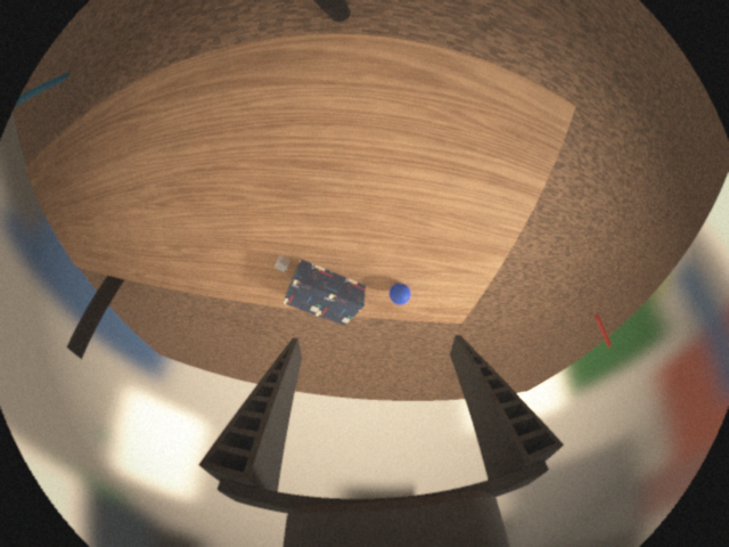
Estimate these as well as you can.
How much more forward travel do the fingers need to be level with the block at (283, 263)?
(a) 101.4 centimeters (b) 26.3 centimeters (c) 64.7 centimeters (d) 41.2 centimeters

(b)

How much more forward travel do the fingers need to be level with the ball at (400, 293)?
(a) 39.6 centimeters (b) 25.4 centimeters

(b)

How much more forward travel do the fingers need to be level with the box at (325, 293)?
(a) 47.0 centimeters (b) 23.9 centimeters (c) 12.2 centimeters (d) 92.3 centimeters

(b)

How much more forward travel do the fingers need to be level with pixel (476, 205)?
(a) 30.6 centimeters (b) 21.6 centimeters

(b)

How much more forward travel do the fingers need to be level with pixel (243, 260)?
(a) 43.2 centimeters (b) 64.7 centimeters (c) 28.8 centimeters

(c)

How much more forward travel do the fingers need to be level with pixel (294, 120)?
(a) 19.0 centimeters (b) 10.9 centimeters

(a)

Horizontally speaking, is the ball at (400, 293) right of the tool tip?
(a) Yes (b) No

(a)

